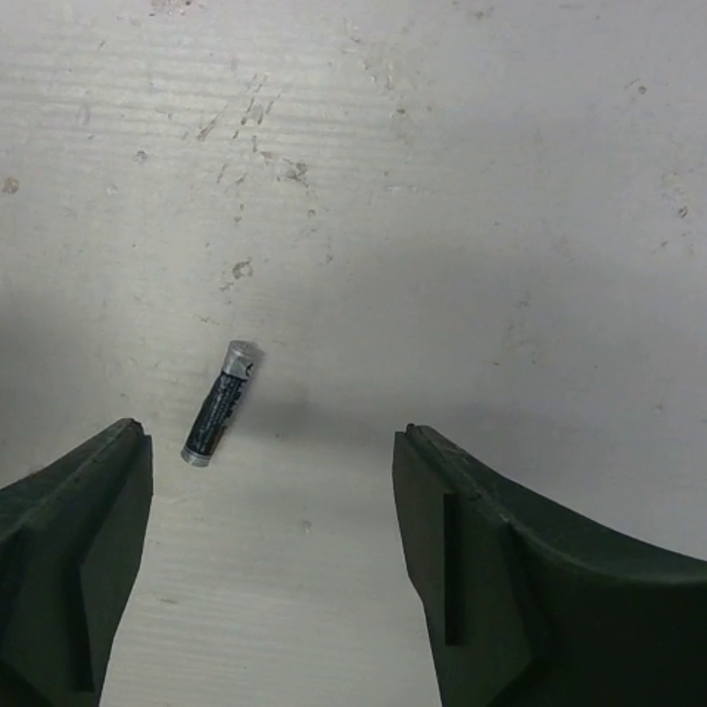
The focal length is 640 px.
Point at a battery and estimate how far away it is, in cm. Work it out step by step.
Position in the image: (243, 354)
Edge pixels: (194, 464), (248, 342)
Apparent span = sqrt((248 - 194)**2 + (464 - 342)**2) = 133 px
Real span ~ 4.2 cm
Depth = focal length * real span / apparent span = 640 * 4.2 / 133 = 20.2 cm
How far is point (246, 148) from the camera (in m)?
0.192
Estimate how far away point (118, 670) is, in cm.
23.6
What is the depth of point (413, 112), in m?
0.186
